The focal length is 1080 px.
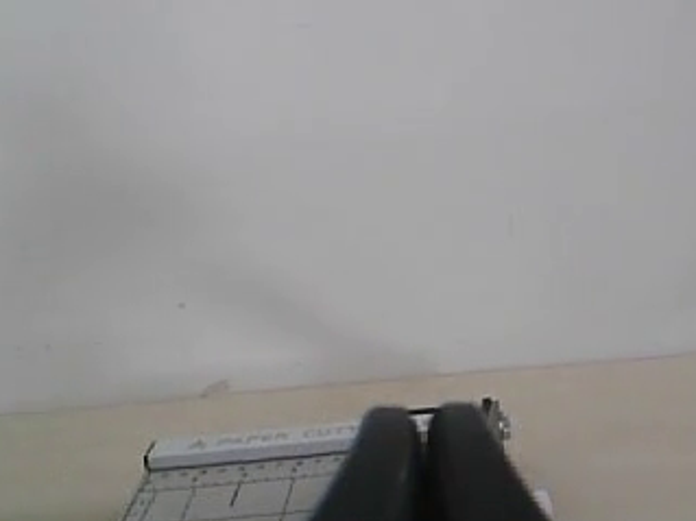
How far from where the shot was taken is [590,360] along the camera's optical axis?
2.314 feet

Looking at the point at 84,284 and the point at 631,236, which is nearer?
the point at 631,236

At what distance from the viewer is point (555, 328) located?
70.1 centimetres

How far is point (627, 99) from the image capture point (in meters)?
0.636

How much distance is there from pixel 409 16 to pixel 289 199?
0.143 meters

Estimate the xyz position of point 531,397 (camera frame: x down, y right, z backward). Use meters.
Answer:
(0.085, 0.114, -0.673)

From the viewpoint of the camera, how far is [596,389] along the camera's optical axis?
26.43 inches

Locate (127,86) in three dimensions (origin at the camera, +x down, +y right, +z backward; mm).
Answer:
(-110, -138, -683)

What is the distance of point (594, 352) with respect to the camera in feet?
2.304

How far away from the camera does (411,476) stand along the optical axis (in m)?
0.100

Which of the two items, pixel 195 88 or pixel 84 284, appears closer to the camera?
pixel 195 88

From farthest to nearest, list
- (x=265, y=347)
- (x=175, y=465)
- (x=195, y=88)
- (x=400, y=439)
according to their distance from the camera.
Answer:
(x=265, y=347) > (x=195, y=88) > (x=175, y=465) > (x=400, y=439)

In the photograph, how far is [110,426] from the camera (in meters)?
0.732

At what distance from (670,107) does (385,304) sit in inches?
8.77

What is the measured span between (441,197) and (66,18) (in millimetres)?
258

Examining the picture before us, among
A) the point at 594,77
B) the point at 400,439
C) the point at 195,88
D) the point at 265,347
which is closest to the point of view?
the point at 400,439

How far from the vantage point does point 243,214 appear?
0.705m

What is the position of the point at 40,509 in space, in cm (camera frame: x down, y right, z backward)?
(14.1, -17.5, -64.9)

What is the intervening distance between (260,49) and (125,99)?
9.4cm

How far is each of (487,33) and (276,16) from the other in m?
0.129

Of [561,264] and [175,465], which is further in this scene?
[561,264]

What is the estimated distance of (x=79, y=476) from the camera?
2.224ft

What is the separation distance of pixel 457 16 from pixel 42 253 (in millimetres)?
319
